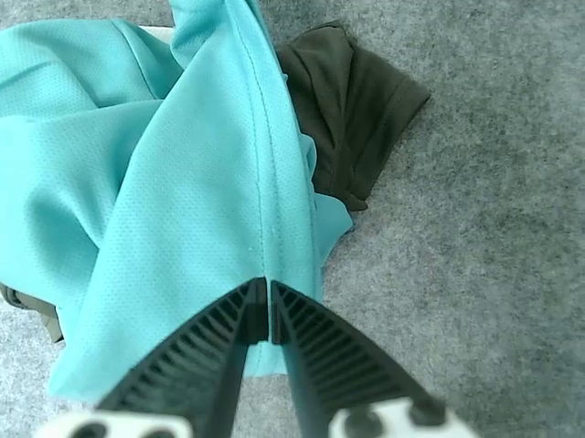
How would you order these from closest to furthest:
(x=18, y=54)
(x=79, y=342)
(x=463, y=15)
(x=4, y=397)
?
1. (x=79, y=342)
2. (x=18, y=54)
3. (x=463, y=15)
4. (x=4, y=397)

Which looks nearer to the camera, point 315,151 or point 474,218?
point 315,151

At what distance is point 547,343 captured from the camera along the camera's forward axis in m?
0.25

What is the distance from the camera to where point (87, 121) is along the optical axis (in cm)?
13.8

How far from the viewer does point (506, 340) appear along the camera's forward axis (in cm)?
25.3

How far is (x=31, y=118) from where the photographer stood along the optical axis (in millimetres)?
150

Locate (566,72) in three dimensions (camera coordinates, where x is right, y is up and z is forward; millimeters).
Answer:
(160, 86, 240)

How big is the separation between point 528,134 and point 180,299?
8.73 inches

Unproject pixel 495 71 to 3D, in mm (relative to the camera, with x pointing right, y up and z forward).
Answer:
(121, 88, 245)

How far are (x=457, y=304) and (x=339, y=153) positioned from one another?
4.90 inches

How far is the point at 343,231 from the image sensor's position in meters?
0.20

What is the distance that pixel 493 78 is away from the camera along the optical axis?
24.5 centimetres

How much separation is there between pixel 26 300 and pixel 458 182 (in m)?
0.24

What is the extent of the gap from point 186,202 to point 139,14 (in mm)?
198

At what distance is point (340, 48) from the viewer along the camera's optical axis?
223mm

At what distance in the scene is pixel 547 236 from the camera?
24.6 centimetres

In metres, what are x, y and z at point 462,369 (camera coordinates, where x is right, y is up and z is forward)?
(0.106, -0.093, 0.257)

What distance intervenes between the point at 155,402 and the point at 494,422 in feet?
0.82

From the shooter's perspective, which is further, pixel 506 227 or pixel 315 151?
pixel 506 227

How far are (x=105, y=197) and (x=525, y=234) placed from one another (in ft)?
0.76

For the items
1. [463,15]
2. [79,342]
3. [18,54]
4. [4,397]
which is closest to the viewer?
[79,342]

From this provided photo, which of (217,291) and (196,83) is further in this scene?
(196,83)

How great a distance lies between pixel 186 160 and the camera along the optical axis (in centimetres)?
14.5
